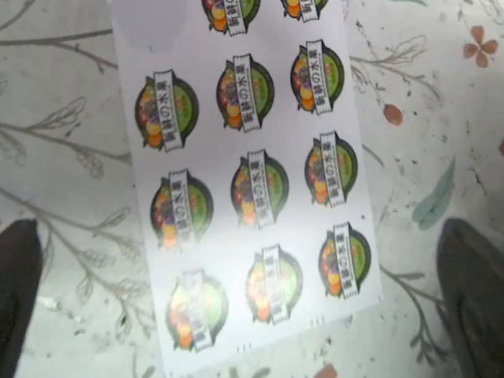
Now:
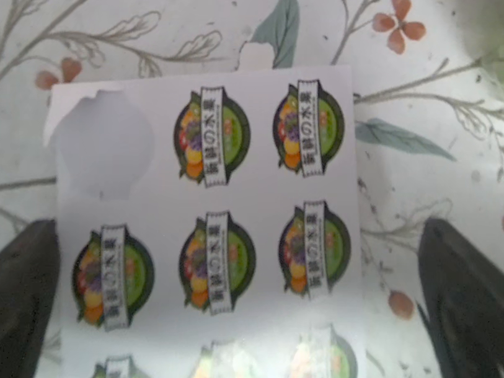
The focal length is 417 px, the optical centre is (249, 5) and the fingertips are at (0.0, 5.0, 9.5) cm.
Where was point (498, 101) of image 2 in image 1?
out of view
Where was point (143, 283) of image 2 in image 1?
[190, 113]
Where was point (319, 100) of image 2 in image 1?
out of view
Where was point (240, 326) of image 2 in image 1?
[267, 139]
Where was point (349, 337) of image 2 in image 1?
[350, 140]
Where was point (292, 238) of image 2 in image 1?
[299, 69]
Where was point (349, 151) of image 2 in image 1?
[336, 1]
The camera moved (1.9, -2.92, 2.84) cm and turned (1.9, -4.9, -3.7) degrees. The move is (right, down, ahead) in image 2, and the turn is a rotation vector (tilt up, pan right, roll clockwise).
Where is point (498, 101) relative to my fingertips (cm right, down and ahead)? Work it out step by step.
In image 1: out of view, so can't triangulate
Depth by eye ≈ 11.3 cm
Right of the camera = (x − centre x) × depth ÷ focal length = (498 − 249) × 11.3 ÷ 417 = 6.7 cm
Down from the camera = (y − centre y) × depth ÷ focal length = (101 − 5) × 11.3 ÷ 417 = 2.6 cm
Offset = (right, down, depth) − fingertips = (6.7, 2.6, 11.3) − (0.0, 5.0, 9.5) = (6.7, -2.4, 1.8) cm
Would the fingertips close on that exact spot? no
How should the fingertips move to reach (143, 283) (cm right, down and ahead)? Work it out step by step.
In image 1: (190, 113)
Lens distortion: small
With the camera's turn undone = (190, 113) rotated by (-1.9, 4.9, 3.7) degrees = (218, 124)
Shift in y = 124 − 283 = -159 px
Pixels from centre = 124 − 5 = 119 px
Depth = (focal length × move down − pixels from centre × move ahead) ÷ shift = (417 × (-2.92) − 119 × 2.84) ÷ (-159) = (-1217.64 − 337.96) ÷ (-159) = -1555.6 ÷ (-159) = 9.8 cm
Right of the camera ≈ -2.5 cm
Down from the camera ≈ 6.1 cm
Offset = (right, down, depth) − fingertips = (-2.5, 6.1, 9.8) − (0.0, 5.0, 9.5) = (-2.5, 1.1, 0.3) cm
Would the fingertips close on that exact spot? maybe
